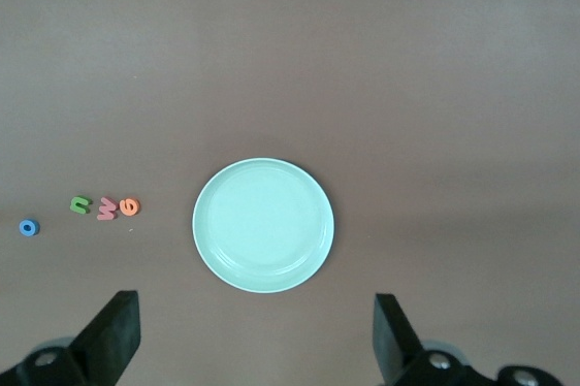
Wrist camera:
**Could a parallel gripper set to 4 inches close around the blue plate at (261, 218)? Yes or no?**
No

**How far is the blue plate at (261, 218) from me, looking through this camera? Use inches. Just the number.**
22.8

